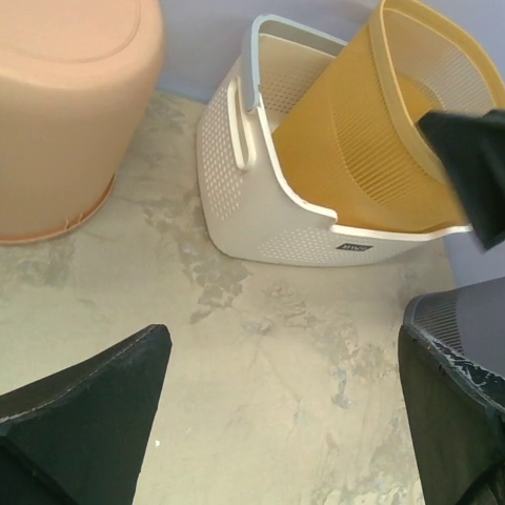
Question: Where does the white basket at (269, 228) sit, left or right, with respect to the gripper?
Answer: I'd say left.

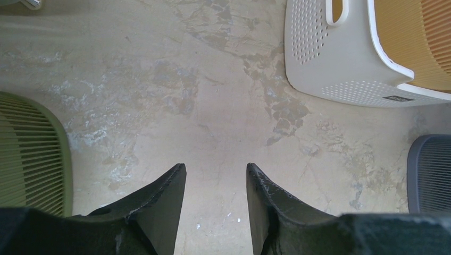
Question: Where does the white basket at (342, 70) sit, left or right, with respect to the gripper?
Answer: I'd say right.

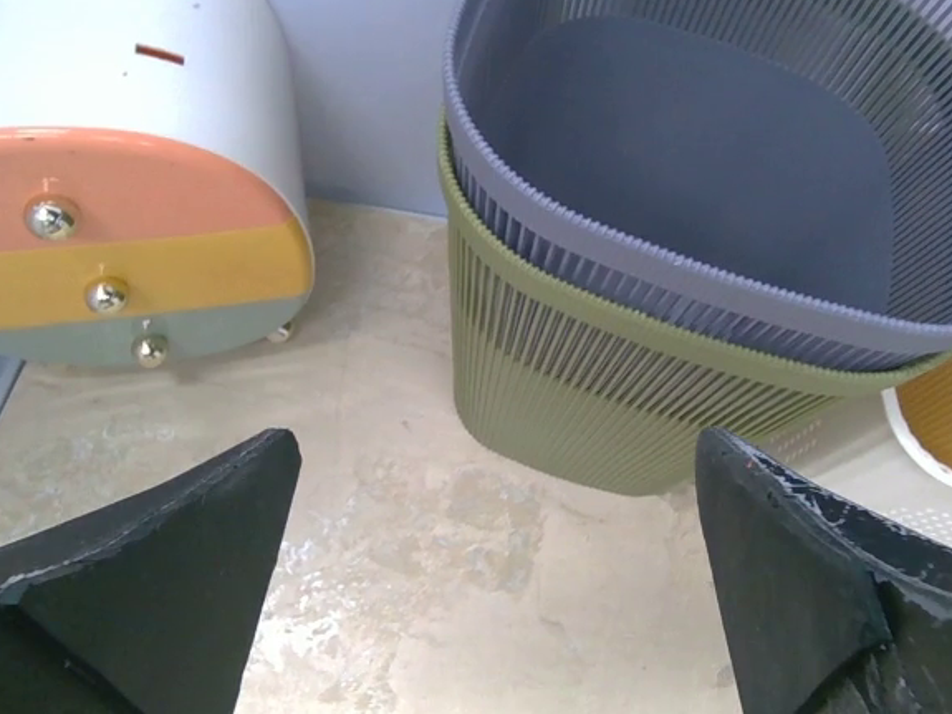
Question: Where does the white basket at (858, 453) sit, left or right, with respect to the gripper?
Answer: I'd say right.

